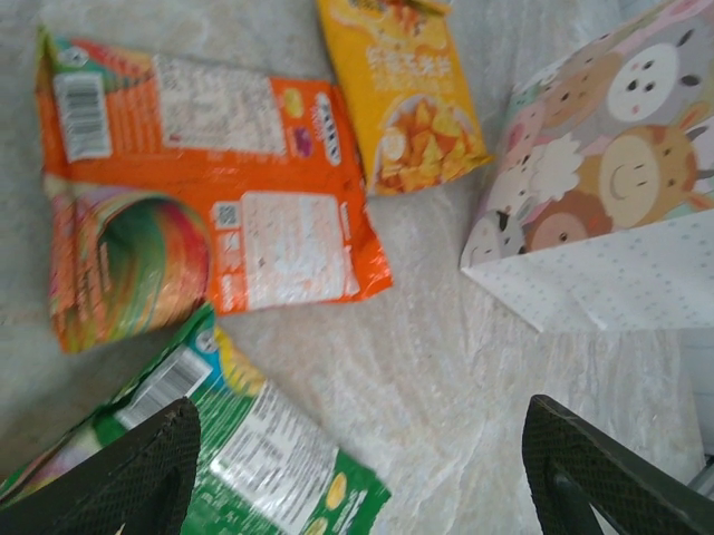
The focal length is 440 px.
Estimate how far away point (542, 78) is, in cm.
36.2
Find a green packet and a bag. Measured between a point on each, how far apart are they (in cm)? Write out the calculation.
Green packet: at (271, 474), depth ≈ 19.5 cm
Bag: at (204, 181), depth ≈ 19.8 cm
Gap across the image ≈ 13.5 cm
Depth gap = 19.8 - 19.5 = 0.3 cm
Straight-line distance = √(gap across the image² + depth gap²) = √(13.5² + 0.3²) = 13.5 cm
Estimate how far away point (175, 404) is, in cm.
8.7
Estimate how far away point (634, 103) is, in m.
0.25
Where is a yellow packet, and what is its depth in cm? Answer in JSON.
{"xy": [393, 50], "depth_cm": 29.6}
